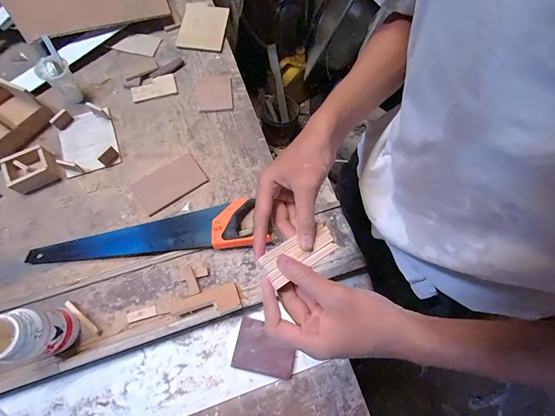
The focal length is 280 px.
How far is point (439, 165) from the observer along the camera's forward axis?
0.282m

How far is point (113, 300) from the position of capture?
0.555 meters

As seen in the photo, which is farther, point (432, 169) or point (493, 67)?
point (432, 169)

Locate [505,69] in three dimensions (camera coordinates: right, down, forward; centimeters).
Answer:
(15.5, -9.4, 18.9)

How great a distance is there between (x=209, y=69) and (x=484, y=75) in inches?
28.47

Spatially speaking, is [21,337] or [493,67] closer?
[493,67]

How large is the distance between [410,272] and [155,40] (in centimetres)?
88.3

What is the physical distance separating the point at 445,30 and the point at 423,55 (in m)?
0.041

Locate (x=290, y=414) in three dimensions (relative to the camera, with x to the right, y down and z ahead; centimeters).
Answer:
(2.5, 38.1, 51.4)

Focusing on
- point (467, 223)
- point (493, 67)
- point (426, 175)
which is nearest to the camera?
point (493, 67)

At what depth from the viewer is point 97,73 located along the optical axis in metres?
0.750

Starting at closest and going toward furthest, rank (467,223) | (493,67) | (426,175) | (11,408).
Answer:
(493,67)
(467,223)
(426,175)
(11,408)

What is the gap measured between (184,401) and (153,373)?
7.8 cm

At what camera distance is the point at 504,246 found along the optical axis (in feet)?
0.805

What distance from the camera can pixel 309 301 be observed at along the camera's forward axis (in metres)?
0.292

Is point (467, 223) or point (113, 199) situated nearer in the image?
point (467, 223)

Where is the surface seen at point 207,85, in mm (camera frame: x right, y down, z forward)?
(-192, -333, 759)

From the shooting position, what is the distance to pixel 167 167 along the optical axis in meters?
0.667

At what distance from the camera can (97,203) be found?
2.093ft

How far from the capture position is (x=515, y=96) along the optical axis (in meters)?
0.188

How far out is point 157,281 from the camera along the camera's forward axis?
0.570 metres

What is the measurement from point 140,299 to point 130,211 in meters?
0.199

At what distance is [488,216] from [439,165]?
0.064 metres
